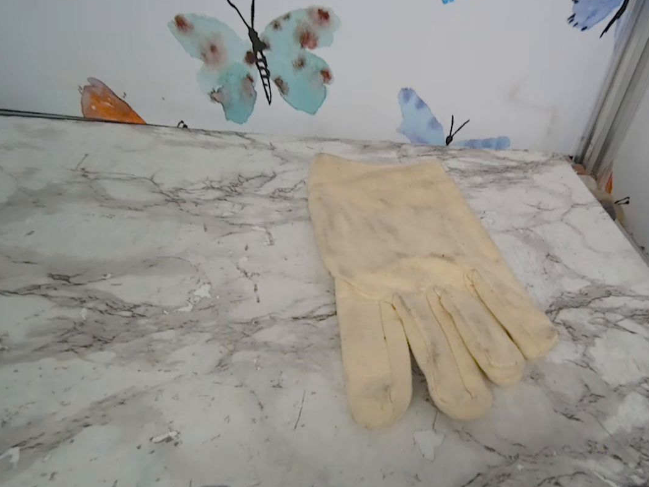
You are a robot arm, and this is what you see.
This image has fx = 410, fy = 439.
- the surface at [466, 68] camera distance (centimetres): 41.6
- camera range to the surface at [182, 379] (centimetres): 23.3
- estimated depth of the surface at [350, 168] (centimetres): 36.8
